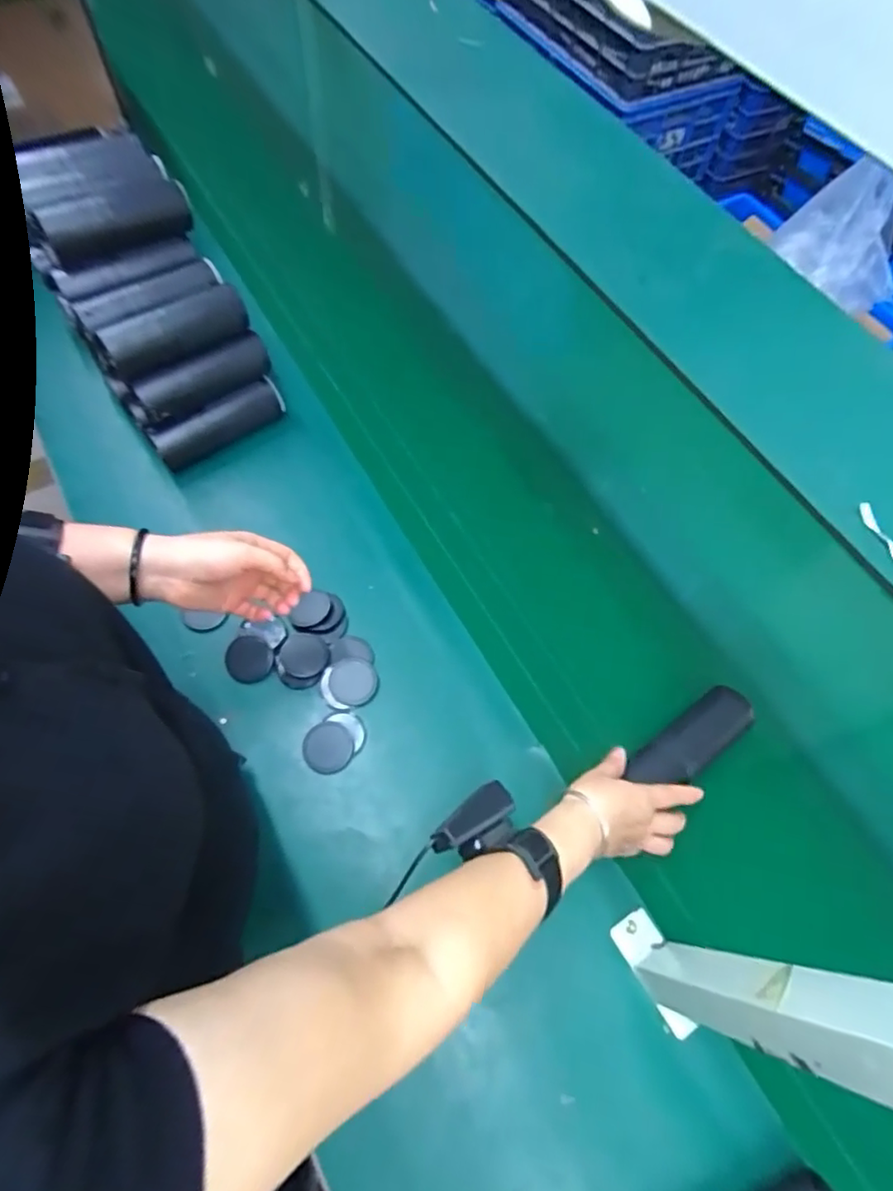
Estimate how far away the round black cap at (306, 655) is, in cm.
65.7
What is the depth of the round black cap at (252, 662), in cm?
65.3
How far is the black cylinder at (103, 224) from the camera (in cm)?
70.6
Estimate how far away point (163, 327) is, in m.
0.680
